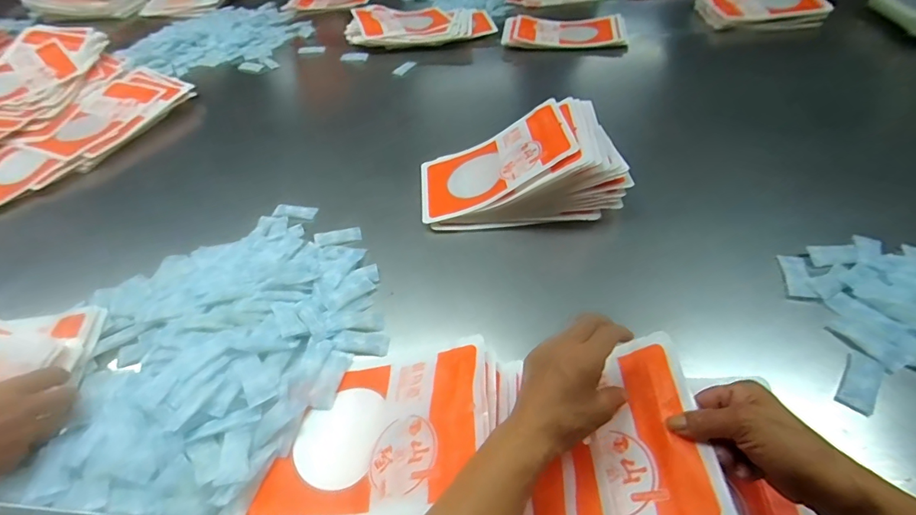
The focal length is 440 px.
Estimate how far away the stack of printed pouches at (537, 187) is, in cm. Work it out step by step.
Edge pixels: (422, 186), (629, 168)
Real size ≈ 31.3 cm
Size in pixels = √((629 - 422)² + (186 - 168)²) = 208 px
Distance from the camera = focal length · real size / size in pixels = 440 · 31.3 / 208 = 66.2 cm
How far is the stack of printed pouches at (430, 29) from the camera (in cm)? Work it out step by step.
Edge pixels: (347, 25), (498, 30)
Real size ≈ 39.1 cm
Size in pixels = √((498 - 347)² + (30 - 25)²) = 151 px
Distance from the camera = focal length · real size / size in pixels = 440 · 39.1 / 151 = 113.9 cm
